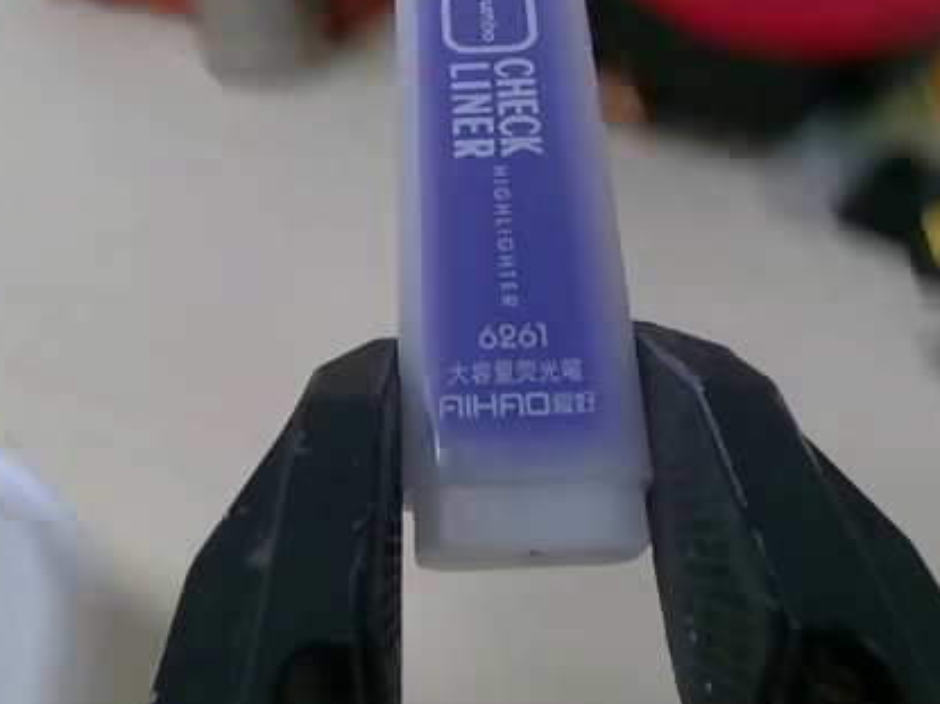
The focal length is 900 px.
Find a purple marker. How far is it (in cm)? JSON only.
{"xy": [526, 465], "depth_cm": 8.6}
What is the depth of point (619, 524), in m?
0.085
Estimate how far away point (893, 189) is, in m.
0.360
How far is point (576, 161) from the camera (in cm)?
10.3
